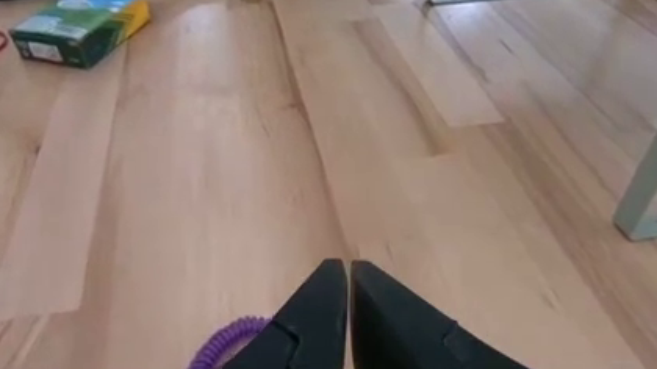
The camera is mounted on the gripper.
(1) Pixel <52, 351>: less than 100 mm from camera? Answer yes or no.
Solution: No.
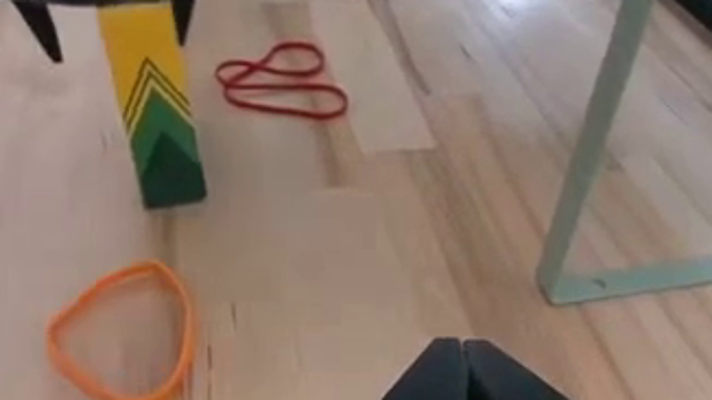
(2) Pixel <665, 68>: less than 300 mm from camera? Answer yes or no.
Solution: No.
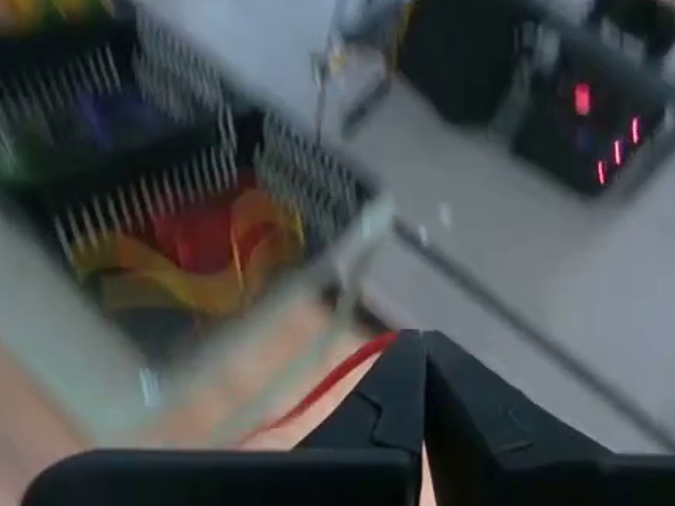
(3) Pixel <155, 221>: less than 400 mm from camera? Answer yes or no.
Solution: Yes.
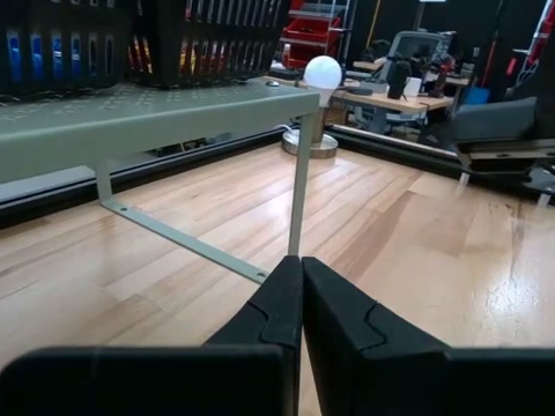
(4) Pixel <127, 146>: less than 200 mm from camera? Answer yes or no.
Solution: Yes.
